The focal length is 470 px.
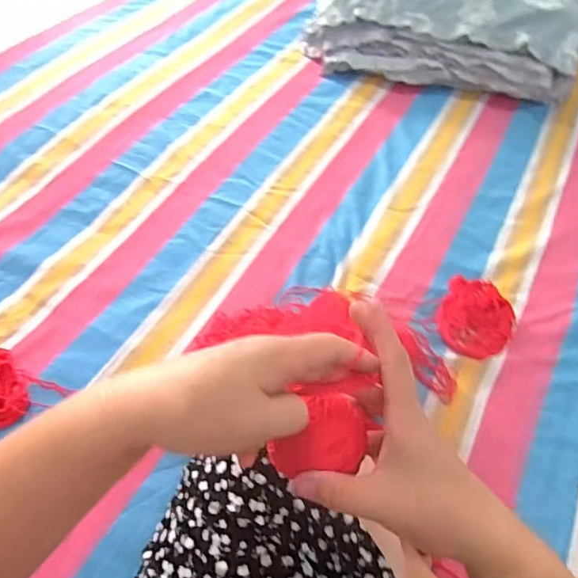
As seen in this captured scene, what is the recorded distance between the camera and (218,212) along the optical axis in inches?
31.42

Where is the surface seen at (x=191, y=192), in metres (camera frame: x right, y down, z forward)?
(-0.176, -0.173, 0.830)

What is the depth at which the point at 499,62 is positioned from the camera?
0.968 metres

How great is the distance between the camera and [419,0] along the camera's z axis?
3.196 feet

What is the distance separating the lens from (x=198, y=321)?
0.672 m

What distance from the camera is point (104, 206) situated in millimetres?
809

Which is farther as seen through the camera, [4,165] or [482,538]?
[4,165]

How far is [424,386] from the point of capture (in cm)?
65.6

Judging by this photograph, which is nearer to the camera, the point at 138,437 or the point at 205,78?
the point at 138,437

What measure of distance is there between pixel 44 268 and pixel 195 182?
0.293 meters

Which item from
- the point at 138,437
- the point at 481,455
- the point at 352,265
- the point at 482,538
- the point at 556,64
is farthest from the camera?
the point at 556,64

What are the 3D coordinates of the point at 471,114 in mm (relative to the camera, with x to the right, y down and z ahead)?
(396, -380, 1005)

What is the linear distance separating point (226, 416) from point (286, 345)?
0.049 m

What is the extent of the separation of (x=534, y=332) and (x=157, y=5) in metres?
1.180

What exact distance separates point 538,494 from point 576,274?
378mm

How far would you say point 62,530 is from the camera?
10.52 inches

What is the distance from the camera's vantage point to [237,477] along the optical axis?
41.7 centimetres

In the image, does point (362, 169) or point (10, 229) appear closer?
point (10, 229)

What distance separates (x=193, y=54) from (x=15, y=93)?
401 millimetres

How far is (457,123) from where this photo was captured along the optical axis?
3.215 feet

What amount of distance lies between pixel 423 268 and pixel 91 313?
51.9cm

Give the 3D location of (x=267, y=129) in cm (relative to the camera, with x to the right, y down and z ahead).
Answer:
(-4.5, -32.5, 93.7)

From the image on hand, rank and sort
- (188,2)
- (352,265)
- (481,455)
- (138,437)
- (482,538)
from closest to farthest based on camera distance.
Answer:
(138,437)
(482,538)
(481,455)
(352,265)
(188,2)
